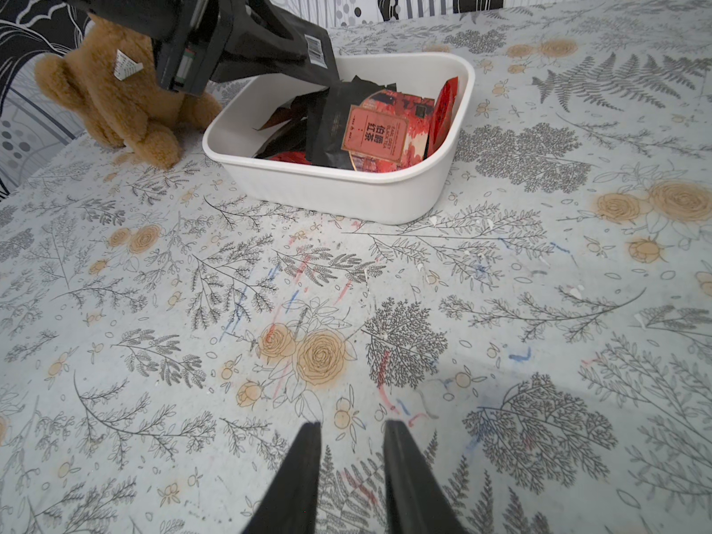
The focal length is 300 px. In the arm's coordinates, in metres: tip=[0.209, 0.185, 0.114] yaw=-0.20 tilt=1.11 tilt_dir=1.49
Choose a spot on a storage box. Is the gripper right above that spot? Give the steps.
Storage box: at (384, 197)
Where the gripper would land: (393, 468)
Offset right in the picture: about 0.011 m, after correcting for the viewing angle (in raw pixels, the point is left of the landing spot)
Offset up in the picture: about 0.162 m
Picture right, in the arm's axes = (cos(yaw), sin(yaw)) = (cos(-0.20), sin(-0.20)) = (0.980, -0.199)
Picture up, in the arm's axes = (-sin(yaw), cos(yaw)) = (0.199, 0.980)
Move = offset right * picture right + offset up * picture up = 0.011 * (0.980, -0.199) + 0.162 * (0.199, 0.980) = (0.043, 0.157) m
Target = tip + move = (0.209, 0.185) + (0.043, 0.157) = (0.252, 0.342) m
Distance to move = sqrt(0.043^2 + 0.157^2) = 0.163 m
Lined up (within 0.02 m)? 0.163 >= 0.02, so no
